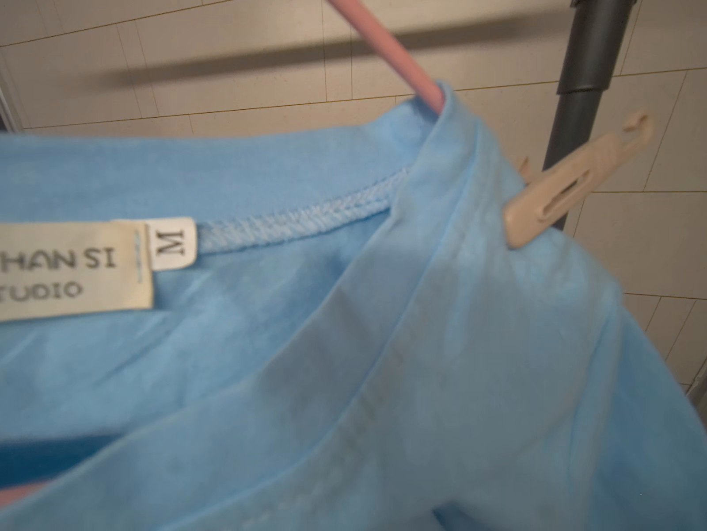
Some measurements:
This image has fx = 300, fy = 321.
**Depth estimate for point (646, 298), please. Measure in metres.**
It's about 0.462 m away.

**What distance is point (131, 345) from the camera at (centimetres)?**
The depth is 5.9 cm.

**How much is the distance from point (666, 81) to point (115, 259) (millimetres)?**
Roughly 566 mm.

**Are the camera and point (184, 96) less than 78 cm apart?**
Yes

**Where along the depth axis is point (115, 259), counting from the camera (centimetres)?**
It's roughly 6.0 cm from the lens.

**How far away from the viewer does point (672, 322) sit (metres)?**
The camera is 0.448 m from point (672, 322).

